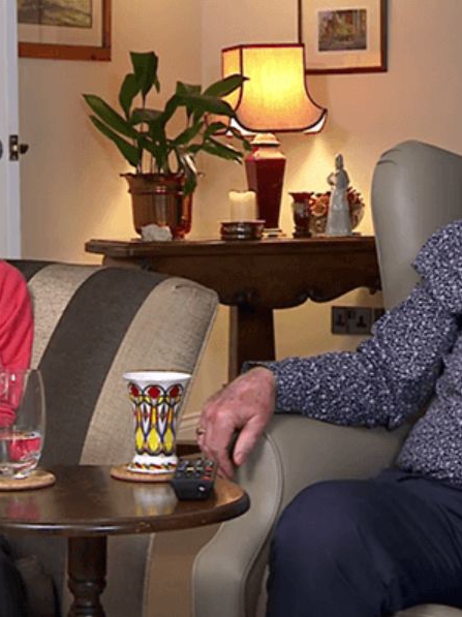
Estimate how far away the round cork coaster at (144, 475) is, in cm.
199.9
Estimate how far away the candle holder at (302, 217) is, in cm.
481.6
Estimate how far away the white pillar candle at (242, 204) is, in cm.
478.1
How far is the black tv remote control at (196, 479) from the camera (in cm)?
188.0
